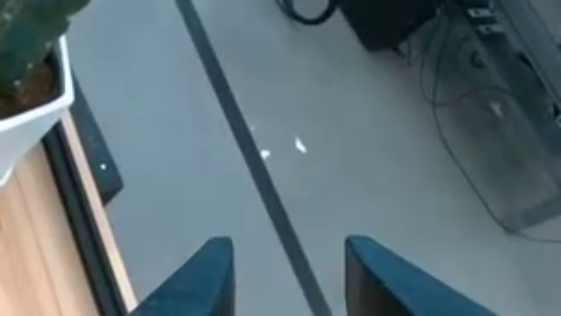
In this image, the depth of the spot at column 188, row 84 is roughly 2.03 meters.
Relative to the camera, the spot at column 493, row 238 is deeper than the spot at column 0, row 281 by 2.19 meters.
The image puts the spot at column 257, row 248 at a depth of 1.87 meters.
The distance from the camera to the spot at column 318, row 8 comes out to 2.73 meters.
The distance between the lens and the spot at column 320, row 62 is 2.56 meters.
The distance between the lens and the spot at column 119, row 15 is 1.99 meters.
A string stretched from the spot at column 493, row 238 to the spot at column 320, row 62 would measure 1.09 meters.
